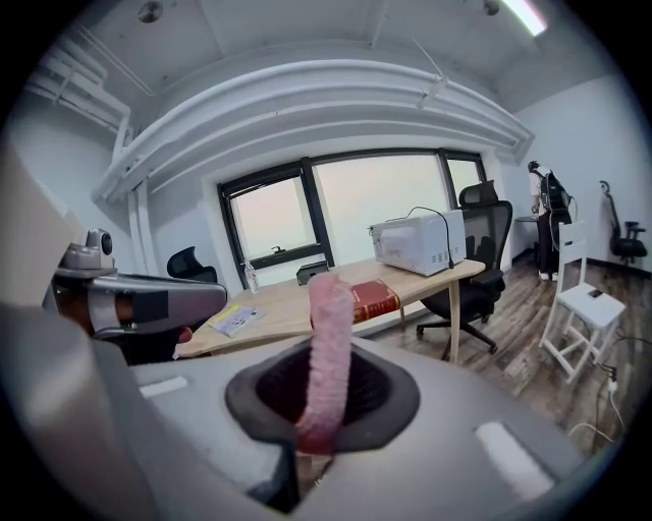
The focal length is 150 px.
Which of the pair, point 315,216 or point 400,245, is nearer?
point 400,245

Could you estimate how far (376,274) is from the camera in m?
0.811

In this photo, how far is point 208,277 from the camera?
893mm

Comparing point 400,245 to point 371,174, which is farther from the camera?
point 371,174

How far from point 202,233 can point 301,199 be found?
97.9cm

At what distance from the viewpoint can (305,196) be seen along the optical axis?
1.476 m

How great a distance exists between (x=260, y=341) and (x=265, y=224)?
1276 mm

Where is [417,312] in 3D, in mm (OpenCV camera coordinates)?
(915, 535, 1377)

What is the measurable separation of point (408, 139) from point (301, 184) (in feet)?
4.010

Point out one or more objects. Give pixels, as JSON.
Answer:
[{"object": "cloth", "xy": [328, 337]}]

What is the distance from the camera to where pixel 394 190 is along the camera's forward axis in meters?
1.561

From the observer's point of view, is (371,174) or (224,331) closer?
(224,331)

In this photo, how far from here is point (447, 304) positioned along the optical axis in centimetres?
77.4

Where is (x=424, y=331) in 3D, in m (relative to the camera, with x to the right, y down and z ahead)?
(0.895, 0.653, 1.196)

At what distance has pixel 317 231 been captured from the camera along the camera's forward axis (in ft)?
4.863

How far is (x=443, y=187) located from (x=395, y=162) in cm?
74.8

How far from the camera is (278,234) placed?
1.525 meters

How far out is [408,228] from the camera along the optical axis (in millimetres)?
600
